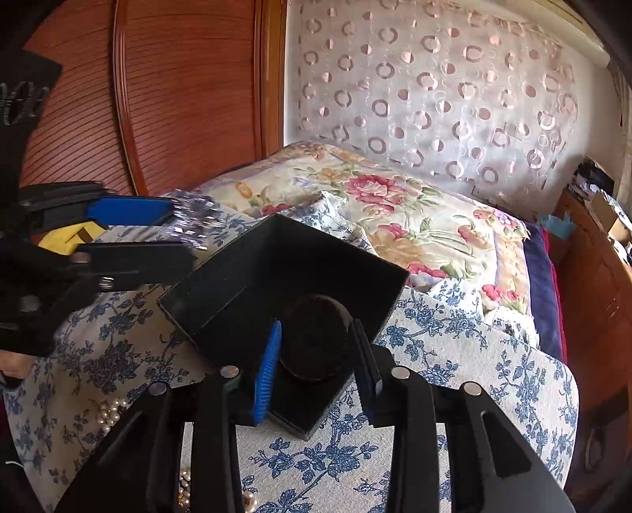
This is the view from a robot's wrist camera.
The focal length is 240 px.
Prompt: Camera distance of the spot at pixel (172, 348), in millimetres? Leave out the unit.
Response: 171

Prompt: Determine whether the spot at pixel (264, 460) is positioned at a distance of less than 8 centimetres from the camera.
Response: No

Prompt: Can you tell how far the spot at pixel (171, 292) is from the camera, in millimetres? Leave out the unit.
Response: 145

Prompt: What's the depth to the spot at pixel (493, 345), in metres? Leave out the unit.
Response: 0.174

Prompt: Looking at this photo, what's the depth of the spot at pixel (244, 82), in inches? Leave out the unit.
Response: 34.6

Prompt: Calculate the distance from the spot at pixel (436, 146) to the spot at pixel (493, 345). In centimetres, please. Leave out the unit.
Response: 181.1

